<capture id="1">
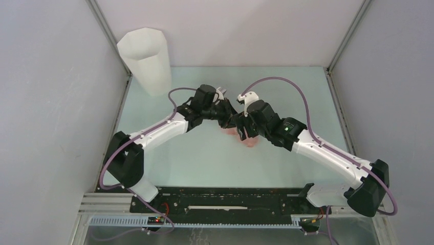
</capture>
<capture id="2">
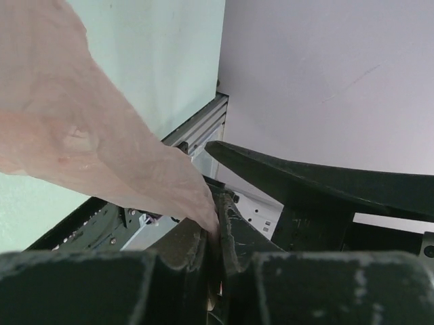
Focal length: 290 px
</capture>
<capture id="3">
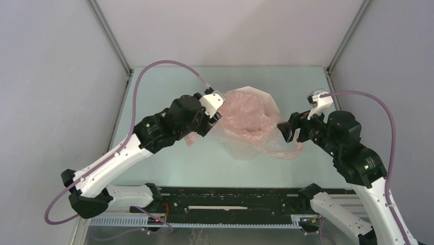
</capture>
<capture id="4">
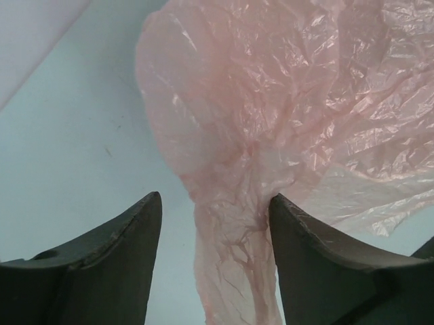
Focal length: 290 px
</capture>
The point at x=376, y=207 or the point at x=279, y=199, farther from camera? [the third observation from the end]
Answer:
The more distant is the point at x=279, y=199.
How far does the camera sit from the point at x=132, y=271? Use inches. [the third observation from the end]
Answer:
Approximately 1.3 inches.
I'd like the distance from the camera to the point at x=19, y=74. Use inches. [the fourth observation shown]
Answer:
Its depth is about 23.2 inches.
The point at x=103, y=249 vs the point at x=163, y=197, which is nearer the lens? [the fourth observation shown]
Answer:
the point at x=103, y=249
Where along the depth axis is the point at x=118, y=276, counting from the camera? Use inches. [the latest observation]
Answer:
Its depth is about 3.3 inches.
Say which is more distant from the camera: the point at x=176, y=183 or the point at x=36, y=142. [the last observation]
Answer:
It's the point at x=36, y=142.
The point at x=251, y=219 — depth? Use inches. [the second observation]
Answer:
It's roughly 19.1 inches from the lens.
